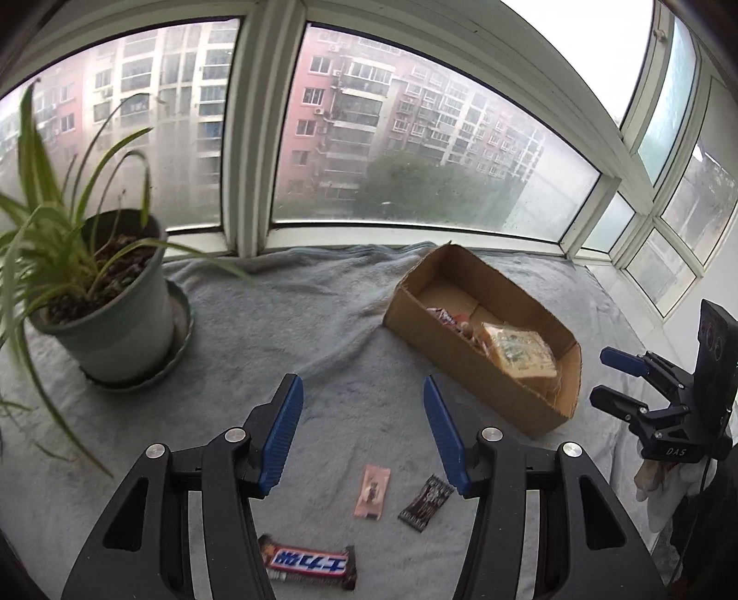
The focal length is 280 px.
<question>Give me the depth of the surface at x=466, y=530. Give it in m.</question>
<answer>That's 0.187 metres.</answer>
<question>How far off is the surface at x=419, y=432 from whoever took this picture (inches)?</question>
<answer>About 9.9 inches from the camera.</answer>
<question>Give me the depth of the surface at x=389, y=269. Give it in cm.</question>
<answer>Somewhere near 40.1 centimetres.</answer>
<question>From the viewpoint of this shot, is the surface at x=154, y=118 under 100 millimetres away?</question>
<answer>no</answer>
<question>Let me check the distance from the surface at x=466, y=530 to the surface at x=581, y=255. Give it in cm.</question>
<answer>Around 98.2 centimetres.</answer>
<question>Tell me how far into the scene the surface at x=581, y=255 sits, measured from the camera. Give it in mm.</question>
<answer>Looks like 781 millimetres.</answer>
